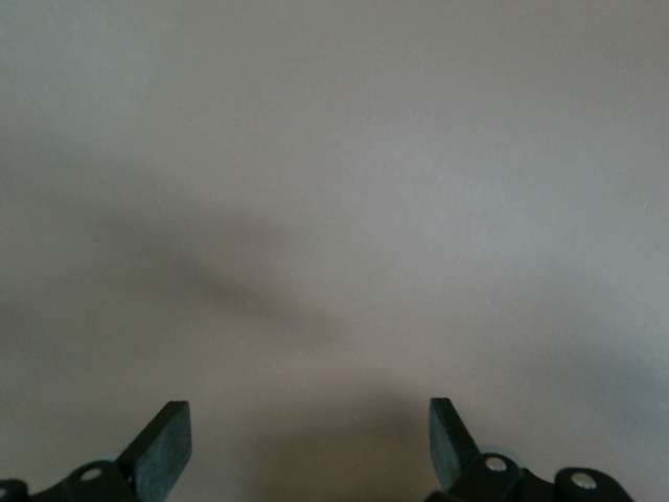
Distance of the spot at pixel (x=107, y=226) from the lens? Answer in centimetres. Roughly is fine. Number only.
32
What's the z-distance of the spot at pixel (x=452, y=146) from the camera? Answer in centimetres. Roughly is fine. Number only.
33
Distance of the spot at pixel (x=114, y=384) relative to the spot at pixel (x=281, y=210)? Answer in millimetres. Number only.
207
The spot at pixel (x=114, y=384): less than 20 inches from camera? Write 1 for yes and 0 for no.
1
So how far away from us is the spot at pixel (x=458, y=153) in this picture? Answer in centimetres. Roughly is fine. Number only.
34
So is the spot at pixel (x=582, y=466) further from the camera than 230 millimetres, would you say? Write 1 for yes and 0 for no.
1
